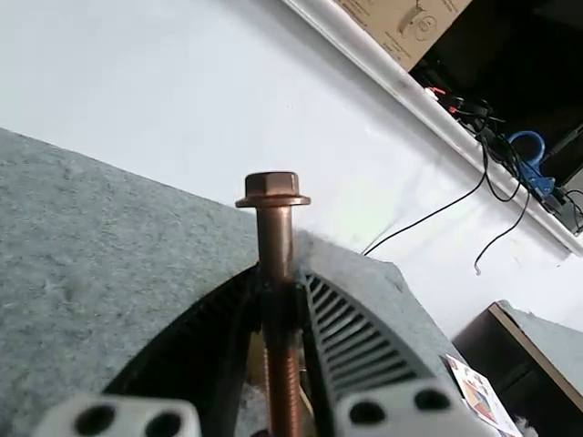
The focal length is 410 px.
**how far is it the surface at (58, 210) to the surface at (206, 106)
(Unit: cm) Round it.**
The direct distance between the surface at (58, 210) and the surface at (206, 106) works out to 18 centimeters.

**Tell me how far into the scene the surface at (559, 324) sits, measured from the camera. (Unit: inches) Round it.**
The z-distance from the camera to the surface at (559, 324) is 52 inches.

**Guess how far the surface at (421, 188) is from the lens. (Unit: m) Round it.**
The surface at (421, 188) is at a depth of 0.68 meters.

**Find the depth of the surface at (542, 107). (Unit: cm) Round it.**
From the lens, the surface at (542, 107) is about 79 centimeters away.

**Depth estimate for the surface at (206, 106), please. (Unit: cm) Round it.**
The surface at (206, 106) has a depth from the camera of 43 centimeters.

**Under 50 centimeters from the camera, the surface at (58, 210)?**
yes

